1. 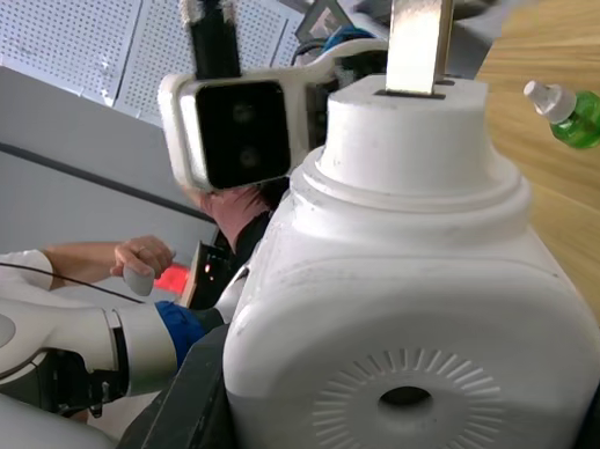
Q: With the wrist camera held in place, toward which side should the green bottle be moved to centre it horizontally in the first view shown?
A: Left
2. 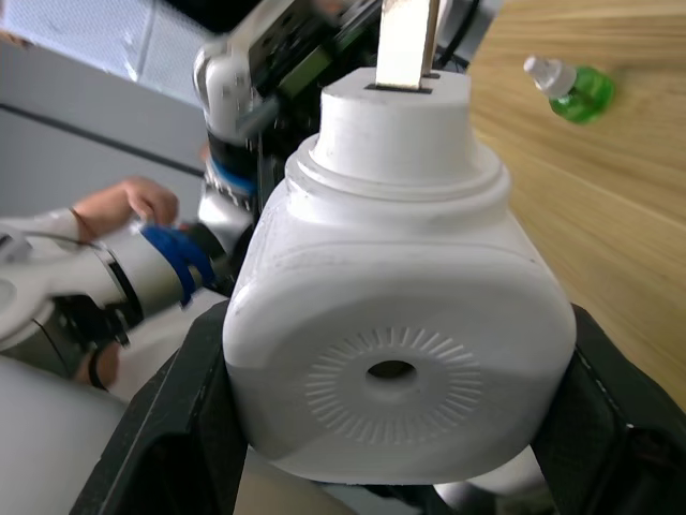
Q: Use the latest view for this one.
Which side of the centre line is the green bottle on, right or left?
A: Right
